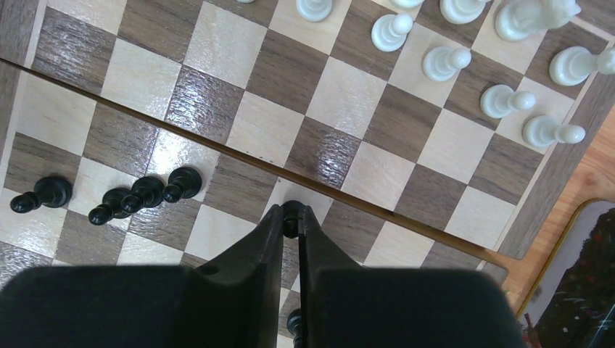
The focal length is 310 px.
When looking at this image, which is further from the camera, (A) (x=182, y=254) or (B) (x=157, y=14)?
(A) (x=182, y=254)

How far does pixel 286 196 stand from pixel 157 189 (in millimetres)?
63

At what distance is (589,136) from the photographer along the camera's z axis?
15.9cm

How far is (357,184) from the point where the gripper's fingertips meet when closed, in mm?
36

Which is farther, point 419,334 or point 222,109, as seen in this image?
point 222,109

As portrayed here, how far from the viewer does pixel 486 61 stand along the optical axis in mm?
149

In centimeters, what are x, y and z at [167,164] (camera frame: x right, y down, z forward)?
(-6.7, -0.4, 15.3)

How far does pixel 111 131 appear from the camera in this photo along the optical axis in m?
0.148

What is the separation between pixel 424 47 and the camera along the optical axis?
0.146 m

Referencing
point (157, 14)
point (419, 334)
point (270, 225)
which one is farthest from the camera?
point (157, 14)

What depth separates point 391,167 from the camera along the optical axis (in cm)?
15.8

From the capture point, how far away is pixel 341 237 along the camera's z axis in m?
0.166

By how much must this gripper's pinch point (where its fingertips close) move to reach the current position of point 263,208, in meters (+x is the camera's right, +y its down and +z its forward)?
(-0.015, -0.001, 0.011)

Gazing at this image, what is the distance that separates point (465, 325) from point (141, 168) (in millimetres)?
157

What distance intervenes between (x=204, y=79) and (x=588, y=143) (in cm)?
19.6

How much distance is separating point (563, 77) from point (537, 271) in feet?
0.432

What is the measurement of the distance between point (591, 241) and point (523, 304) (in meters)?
0.061

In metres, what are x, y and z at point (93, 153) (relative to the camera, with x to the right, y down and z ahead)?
(-0.102, -0.009, 0.150)

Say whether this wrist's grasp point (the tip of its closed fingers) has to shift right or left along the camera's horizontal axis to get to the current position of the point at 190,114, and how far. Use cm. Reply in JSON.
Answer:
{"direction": "left", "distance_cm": 4.8}

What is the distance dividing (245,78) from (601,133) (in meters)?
0.213

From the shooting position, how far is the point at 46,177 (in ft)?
0.488

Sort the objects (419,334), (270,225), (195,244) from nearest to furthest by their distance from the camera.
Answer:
(419,334) → (270,225) → (195,244)

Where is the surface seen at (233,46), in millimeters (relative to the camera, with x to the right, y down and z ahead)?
(-32, -57, 142)

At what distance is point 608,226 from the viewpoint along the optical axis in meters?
0.178

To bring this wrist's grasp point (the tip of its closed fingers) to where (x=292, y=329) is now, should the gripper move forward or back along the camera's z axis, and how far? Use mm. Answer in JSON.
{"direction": "forward", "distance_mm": 24}

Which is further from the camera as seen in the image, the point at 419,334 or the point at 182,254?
the point at 182,254

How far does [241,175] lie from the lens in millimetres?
156
